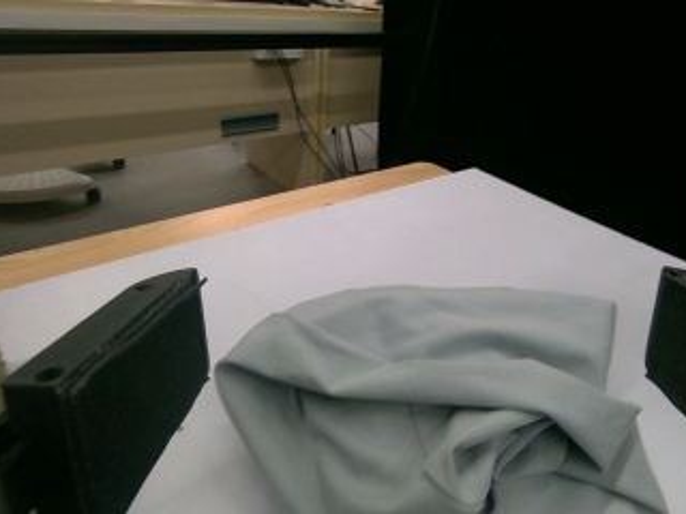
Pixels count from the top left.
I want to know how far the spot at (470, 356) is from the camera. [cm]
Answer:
Its depth is about 24.6cm.
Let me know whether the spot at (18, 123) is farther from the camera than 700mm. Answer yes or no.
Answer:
Yes.
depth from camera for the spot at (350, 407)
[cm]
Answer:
24.0cm.
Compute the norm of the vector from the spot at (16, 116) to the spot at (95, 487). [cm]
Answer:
Best guess: 146.5cm.
